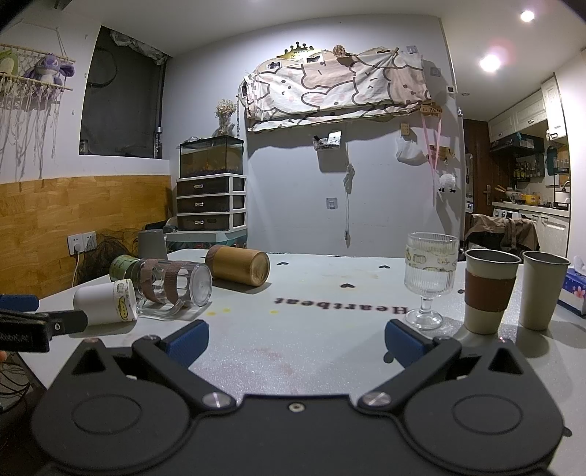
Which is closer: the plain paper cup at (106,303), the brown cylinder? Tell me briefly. That would be the plain paper cup.
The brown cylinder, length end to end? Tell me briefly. I'd put the brown cylinder at 0.135 m.
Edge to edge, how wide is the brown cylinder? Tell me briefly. My estimate is 0.067 m.
